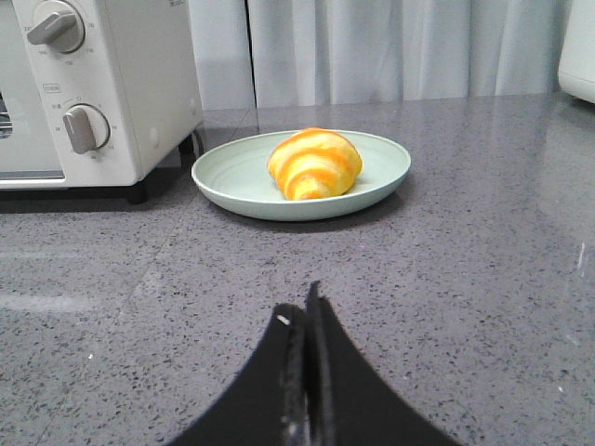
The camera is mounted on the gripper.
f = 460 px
Q1. how much deeper in the frame is point (271, 189) than point (182, 413)
Options: 6 cm | 11 cm | 22 cm
A1. 22 cm

Q2. Depth reading at point (51, 231)?
Options: 7 cm | 37 cm | 13 cm | 22 cm
A2. 37 cm

Q3. From where this photo was taken, how far away is point (562, 220)?
Options: 12 cm | 34 cm | 20 cm | 7 cm
A3. 34 cm

